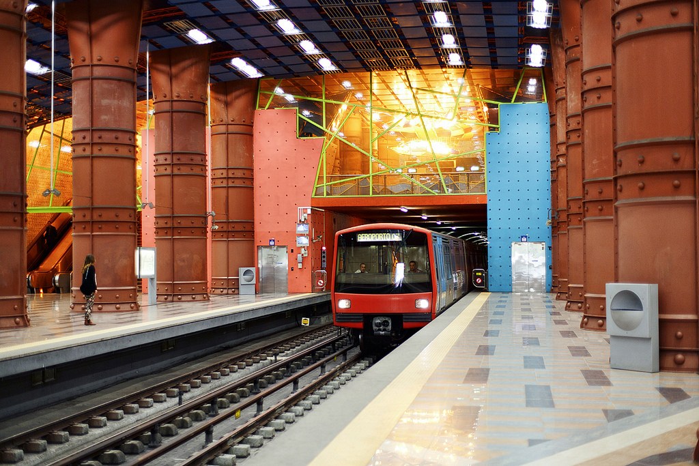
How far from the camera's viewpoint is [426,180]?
91.7ft

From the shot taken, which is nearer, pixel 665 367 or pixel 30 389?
pixel 665 367

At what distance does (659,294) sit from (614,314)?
56 centimetres

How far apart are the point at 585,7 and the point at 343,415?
888 cm

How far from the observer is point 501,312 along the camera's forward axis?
18125mm

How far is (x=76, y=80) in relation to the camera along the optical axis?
1769 centimetres

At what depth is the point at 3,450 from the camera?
8148mm

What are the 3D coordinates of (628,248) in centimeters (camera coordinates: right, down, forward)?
(336, 19, 834)

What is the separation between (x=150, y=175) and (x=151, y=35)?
1182 centimetres

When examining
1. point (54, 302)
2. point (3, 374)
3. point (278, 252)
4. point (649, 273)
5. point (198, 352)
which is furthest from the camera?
point (278, 252)

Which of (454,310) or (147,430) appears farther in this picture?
(454,310)

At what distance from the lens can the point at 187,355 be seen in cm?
1666

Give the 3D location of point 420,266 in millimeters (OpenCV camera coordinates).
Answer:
(1528, 723, 14992)

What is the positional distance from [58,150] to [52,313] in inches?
760

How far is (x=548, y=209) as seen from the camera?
27859mm

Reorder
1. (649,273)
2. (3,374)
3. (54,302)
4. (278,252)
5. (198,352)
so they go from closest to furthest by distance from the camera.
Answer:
(649,273), (3,374), (198,352), (54,302), (278,252)

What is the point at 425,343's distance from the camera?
11367 millimetres

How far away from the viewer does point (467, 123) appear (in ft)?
92.8

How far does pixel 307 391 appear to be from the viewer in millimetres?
11609

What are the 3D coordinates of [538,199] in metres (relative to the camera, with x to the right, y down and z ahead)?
(7.67, -1.35, 28.06)

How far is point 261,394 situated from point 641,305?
5.80 metres

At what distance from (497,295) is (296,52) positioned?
11.7 meters
